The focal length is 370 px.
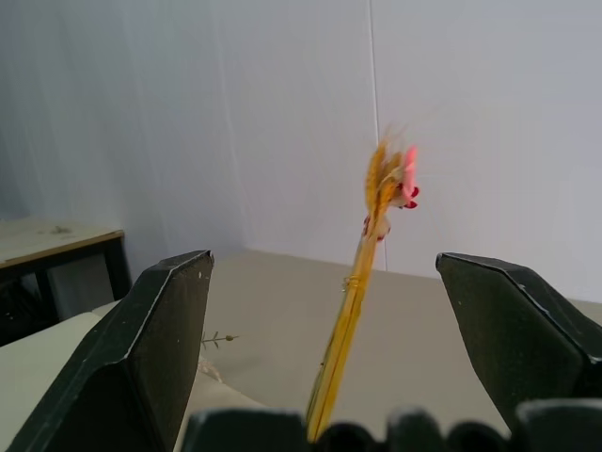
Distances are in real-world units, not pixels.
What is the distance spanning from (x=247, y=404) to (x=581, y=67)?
0.56 meters

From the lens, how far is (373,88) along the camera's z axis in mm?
617

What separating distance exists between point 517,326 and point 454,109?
54.9 cm

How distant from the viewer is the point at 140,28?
0.93 m

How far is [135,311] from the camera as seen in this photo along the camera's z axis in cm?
6.5

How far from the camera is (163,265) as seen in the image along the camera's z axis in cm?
8.0

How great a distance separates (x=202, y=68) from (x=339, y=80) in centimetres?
36.3

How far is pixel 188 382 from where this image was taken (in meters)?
0.08

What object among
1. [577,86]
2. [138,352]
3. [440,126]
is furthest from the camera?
[440,126]

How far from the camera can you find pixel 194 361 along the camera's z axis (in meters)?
0.09

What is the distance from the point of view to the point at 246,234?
34.74 inches

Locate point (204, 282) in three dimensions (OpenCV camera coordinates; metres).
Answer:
(-0.024, 0.015, 0.098)

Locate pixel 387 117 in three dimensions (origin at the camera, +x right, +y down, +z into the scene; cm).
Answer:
(15.0, -18.0, 61.3)

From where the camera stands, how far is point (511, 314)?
0.07 m

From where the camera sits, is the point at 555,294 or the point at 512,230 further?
the point at 512,230

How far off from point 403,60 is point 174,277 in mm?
602

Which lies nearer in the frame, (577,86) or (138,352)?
(138,352)

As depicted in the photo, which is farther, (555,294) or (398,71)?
(398,71)

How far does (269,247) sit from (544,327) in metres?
0.79

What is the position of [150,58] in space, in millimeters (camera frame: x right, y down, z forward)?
(-370, -426, 936)

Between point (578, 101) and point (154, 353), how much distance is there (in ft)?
1.89

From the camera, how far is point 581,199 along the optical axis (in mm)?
479

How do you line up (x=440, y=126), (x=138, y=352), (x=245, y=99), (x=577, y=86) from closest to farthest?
(x=138, y=352) < (x=577, y=86) < (x=440, y=126) < (x=245, y=99)
